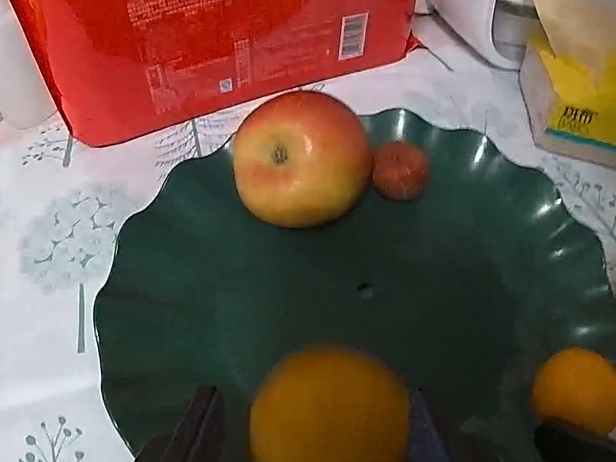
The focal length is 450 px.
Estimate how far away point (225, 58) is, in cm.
27.1
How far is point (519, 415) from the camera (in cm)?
17.0
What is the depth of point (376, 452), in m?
0.132
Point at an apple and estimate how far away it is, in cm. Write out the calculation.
Location: (299, 151)
Edge pixels: (292, 90), (309, 226)
Apparent span = √((309 - 292)² + (226 - 90)²) = 137 px
Physical span ≈ 6.6 cm
Depth = focal length · physical span / apparent span = 450 · 6.6 / 137 = 21.7 cm
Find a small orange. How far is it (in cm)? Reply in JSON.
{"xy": [578, 387], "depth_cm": 12.8}
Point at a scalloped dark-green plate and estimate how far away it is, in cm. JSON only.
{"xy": [463, 284], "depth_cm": 21.3}
